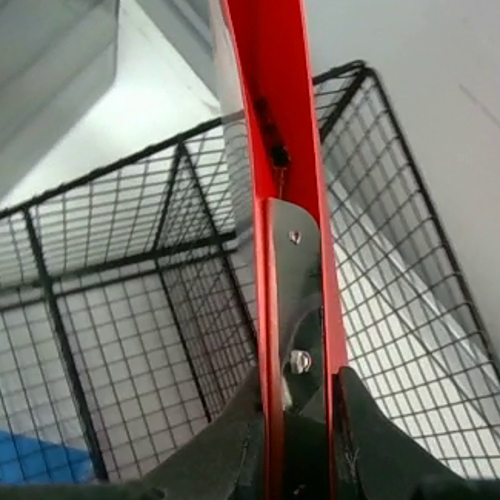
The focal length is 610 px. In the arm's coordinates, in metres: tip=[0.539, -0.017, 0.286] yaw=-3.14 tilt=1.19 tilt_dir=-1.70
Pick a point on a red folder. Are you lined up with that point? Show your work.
Red folder: pixel (285, 134)
Where the gripper would land if lowered straight down: (296, 386)
Offset right in the image ≈ -0.009 m
Offset up in the image ≈ 0.059 m
Image right, in the arm's axes = (cos(yaw), sin(yaw)) = (cos(-3.14), sin(-3.14)) = (-1.000, -0.002)
Image up, in the arm's axes = (-sin(yaw), cos(yaw)) = (0.002, -1.000)
Move = offset right × image right + offset up × image up = -0.009 × (-1.000, -0.002) + 0.059 × (0.002, -1.000) = (0.009, -0.059) m
New position = tip + move = (0.539, -0.017) + (0.009, -0.059) = (0.548, -0.076) m
Length of the move = √(0.009² + (-0.059)²) = 0.060 m
Lined up (within 0.02 m)? 0.060 ≥ 0.02, so no
